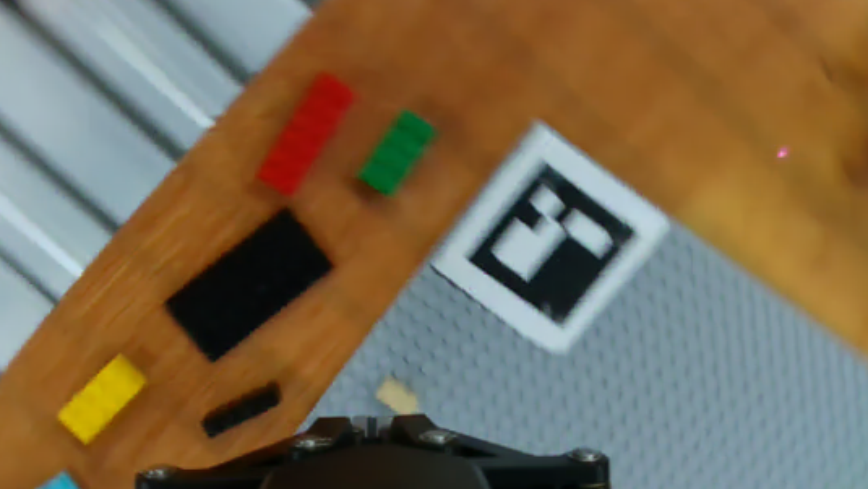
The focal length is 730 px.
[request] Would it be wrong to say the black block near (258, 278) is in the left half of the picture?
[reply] no
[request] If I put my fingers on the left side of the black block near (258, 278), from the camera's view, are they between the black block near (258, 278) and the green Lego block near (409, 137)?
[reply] no
